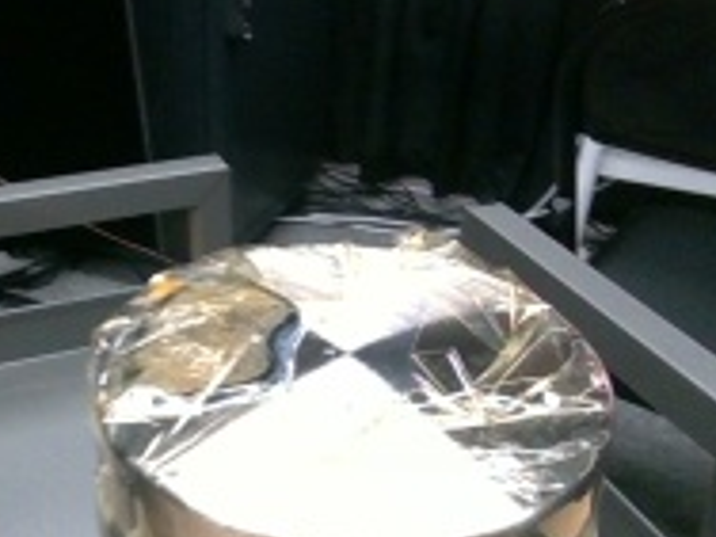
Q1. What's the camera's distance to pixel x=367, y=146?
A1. The depth is 8 ft.

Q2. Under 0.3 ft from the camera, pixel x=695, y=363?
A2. No.

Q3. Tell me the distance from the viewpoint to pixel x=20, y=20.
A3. Close to 4 ft.

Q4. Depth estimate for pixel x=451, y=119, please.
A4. Maybe 8 ft.

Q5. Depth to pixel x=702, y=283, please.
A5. It's 4 ft away.

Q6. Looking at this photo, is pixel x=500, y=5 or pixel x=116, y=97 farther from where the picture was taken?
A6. Pixel x=500, y=5 lies farther out.

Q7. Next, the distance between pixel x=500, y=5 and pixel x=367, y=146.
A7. I get 2 ft.

